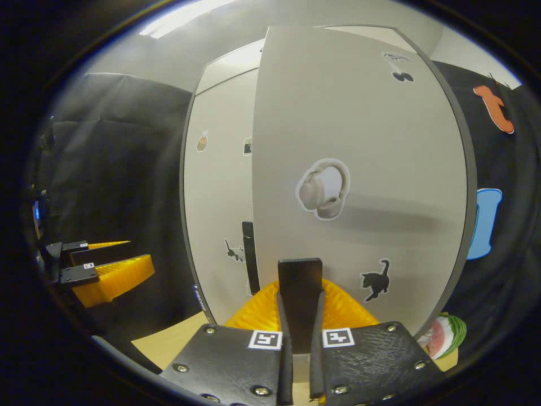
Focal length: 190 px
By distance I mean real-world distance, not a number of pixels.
**Question:** I'm wondering how far point x=150, y=229 is from point x=158, y=236.
**Answer:** 5.0 cm

**Question:** Work out how far point x=158, y=236 is from the camera's viewpoint.
**Answer:** 68.3 cm

**Question:** how far away is point x=165, y=282 from the camera in this shot
**Answer:** 65.5 cm

**Question:** depth of point x=175, y=269
**Answer:** 71.2 cm

**Question:** How far back from the lens is point x=150, y=229?
**Answer:** 66.1 cm

**Question:** Point x=167, y=188 is how far from the camera?
**Answer:** 73.3 cm

**Question:** What distance is there between point x=167, y=219 and point x=165, y=282?
**Answer:** 32.6 cm

**Question:** how far away is point x=150, y=238 from the camera in this shot
**Answer:** 65.6 cm

